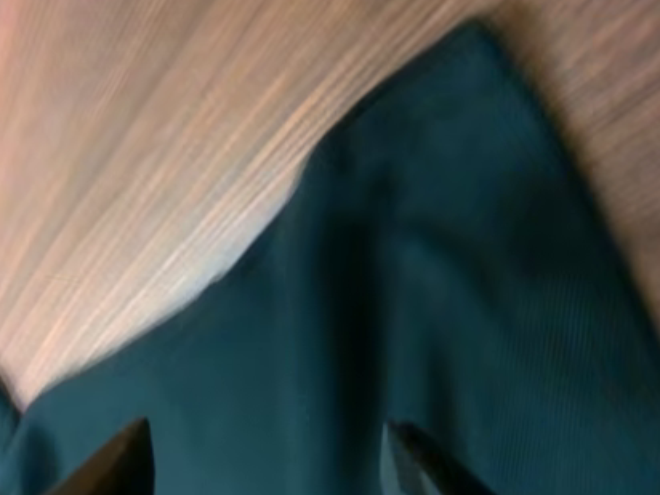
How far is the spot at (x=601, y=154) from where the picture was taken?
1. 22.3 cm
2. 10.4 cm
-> 2. 10.4 cm
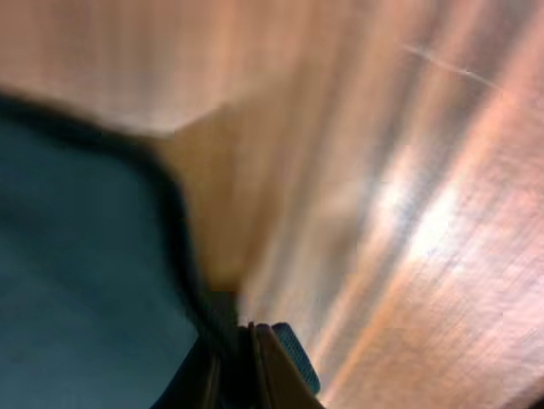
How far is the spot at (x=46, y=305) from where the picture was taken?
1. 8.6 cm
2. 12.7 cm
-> 2. 12.7 cm
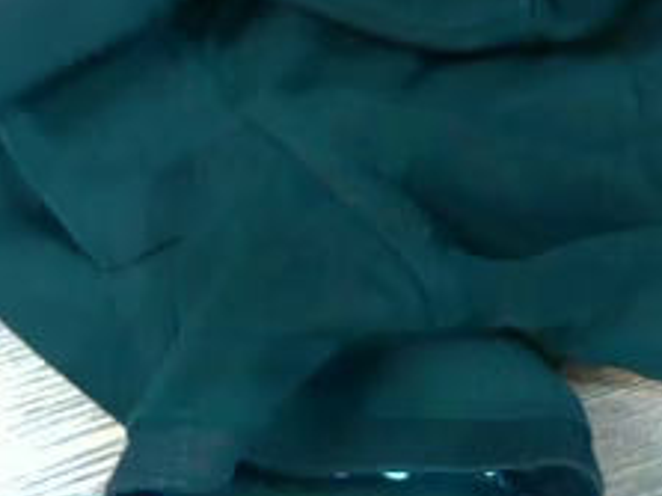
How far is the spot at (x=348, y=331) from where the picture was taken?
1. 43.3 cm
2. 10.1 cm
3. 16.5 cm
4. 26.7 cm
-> 4. 26.7 cm
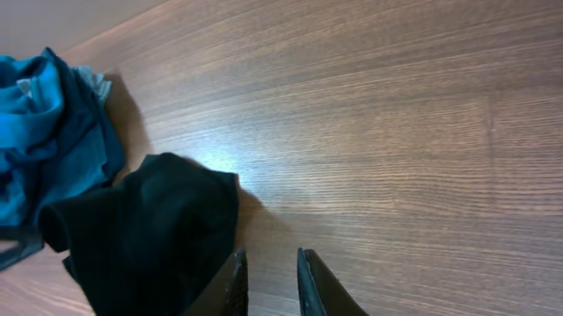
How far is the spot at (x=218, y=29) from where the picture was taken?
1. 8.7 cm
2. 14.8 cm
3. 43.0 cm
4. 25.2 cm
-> 3. 43.0 cm
